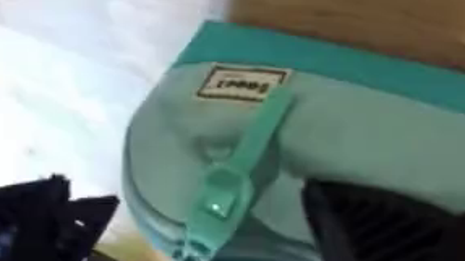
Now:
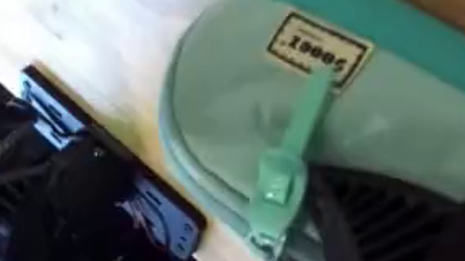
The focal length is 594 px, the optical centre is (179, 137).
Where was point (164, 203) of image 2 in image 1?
out of view
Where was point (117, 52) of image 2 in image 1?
[96, 176]
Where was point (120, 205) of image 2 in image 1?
out of view
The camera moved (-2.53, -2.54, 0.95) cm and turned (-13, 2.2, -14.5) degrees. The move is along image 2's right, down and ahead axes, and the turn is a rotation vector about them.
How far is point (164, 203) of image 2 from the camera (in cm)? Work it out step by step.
Match in image 1: out of view, so can't triangulate
Depth: about 45.2 cm
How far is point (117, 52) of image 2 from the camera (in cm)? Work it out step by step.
Match in image 1: (96, 176)
Lens distortion: small
Without the rotation = (96, 176) rotated by (13, -2.2, 14.5) degrees = (81, 16)
Parallax in x = 81 - 117 = -36 px
Pixels from centre = 81 - 179 = -98 px
Depth = (focal length * move right - pixels from centre * move ahead) / parallax = (594 * (-2.53) - (-98) * 0.95) / (-36) = (-1502.82 - (-93.1)) / (-36) = -1409.72 / (-36) = 39.2 cm
